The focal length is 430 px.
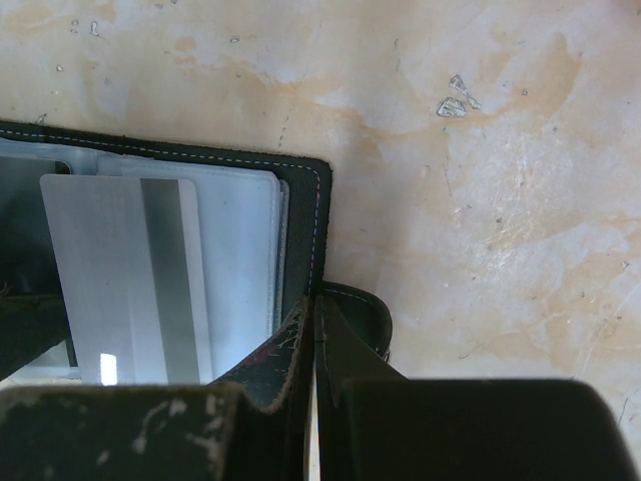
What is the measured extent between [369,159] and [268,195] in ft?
0.11

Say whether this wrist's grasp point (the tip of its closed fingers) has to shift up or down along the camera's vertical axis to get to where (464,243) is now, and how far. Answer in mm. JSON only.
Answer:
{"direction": "up", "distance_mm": 21}

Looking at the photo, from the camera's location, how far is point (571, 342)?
14.2cm

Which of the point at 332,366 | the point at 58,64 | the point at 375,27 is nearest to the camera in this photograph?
the point at 332,366

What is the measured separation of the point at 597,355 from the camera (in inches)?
5.57

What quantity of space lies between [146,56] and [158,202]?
0.152ft

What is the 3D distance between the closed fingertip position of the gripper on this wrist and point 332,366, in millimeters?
64

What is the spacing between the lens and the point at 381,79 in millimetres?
127

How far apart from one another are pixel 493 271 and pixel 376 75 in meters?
0.07

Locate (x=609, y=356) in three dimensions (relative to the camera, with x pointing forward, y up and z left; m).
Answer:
(0.141, -0.039, -0.096)

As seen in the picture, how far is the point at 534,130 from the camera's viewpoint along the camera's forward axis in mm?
124

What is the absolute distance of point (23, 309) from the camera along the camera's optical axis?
150mm

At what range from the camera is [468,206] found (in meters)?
0.13

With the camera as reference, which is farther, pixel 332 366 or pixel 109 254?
pixel 109 254

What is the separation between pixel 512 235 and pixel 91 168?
13.9 cm

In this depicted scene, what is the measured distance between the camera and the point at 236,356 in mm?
157

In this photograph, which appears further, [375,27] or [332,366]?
[375,27]

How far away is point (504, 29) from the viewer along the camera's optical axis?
0.12 m

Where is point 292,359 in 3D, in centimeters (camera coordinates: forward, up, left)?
(8.9, -2.4, 0.6)

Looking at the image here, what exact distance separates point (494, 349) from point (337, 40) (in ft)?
0.37

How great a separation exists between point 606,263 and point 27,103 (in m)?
0.20

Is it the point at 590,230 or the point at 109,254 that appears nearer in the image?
the point at 590,230

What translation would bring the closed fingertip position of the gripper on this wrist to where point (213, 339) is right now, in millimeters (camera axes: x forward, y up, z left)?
(7, -14, 37)

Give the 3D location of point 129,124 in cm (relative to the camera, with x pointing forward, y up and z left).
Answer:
(14.6, 3.9, 6.4)

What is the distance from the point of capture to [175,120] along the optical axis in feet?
0.47

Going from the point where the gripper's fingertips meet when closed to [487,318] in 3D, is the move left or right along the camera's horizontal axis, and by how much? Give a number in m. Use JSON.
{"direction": "right", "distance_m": 0.057}

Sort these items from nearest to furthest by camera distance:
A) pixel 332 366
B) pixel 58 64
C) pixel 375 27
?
pixel 332 366 → pixel 375 27 → pixel 58 64
